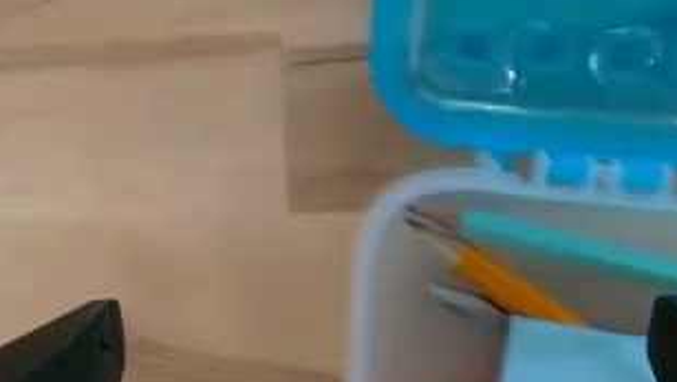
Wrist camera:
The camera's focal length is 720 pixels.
Query: distance camera the surface at 598,268
Answer in inches. Answer in a sentence.
Result: The photo places the surface at 598,268 at a depth of 6.5 in.
Query: Looking at this photo, what's the depth of the surface at 122,250, in inches? Answer in a sentence.
Result: The estimated depth of the surface at 122,250 from the camera is 7.0 in.
Query: Tell me the distance between the surface at 598,268 and the surface at 382,327. Answer in inches. Answer in a sentence.
Result: As the crow flies, the surface at 598,268 to the surface at 382,327 is 2.1 in.
Query: Estimate the camera's range to the surface at 523,380. Answer in inches. Answer in a sentence.
Result: Seen from the camera, the surface at 523,380 lies at a depth of 6.0 in.
